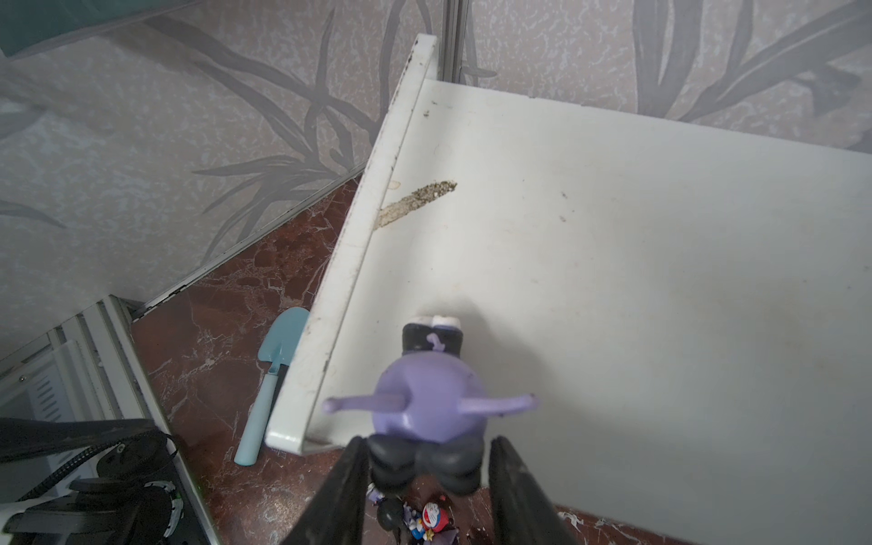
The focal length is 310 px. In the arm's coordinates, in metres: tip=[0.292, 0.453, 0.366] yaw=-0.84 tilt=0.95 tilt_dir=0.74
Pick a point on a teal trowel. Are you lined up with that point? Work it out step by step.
Teal trowel: pixel (274, 373)
Going straight down, the gripper lands at: (421, 450)
Error right in the picture ≈ -0.208 m
Error up in the picture ≈ 0.088 m
Picture right, in the arm's axes = (cos(yaw), sin(yaw)) = (cos(-0.84), sin(-0.84)) = (0.667, -0.745)
Picture up, in the arm's axes = (-sin(yaw), cos(yaw)) = (0.745, 0.667)
Move = error right × picture right + error up × picture up = -0.208 × (0.667, -0.745) + 0.088 × (0.745, 0.667) = (-0.073, 0.214) m
Goal = tip + move = (0.292, 0.453) + (-0.073, 0.214) = (0.219, 0.667) m
Length of the move = √((-0.073)² + 0.214²) = 0.226 m
Lined up (within 0.02 m)? 0.226 ≥ 0.02, so no
